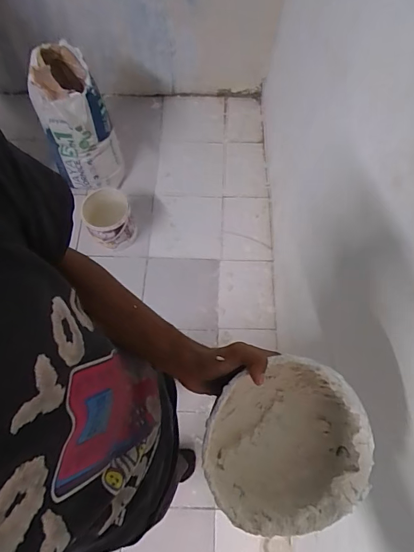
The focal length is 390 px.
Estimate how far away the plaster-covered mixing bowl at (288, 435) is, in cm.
45.6
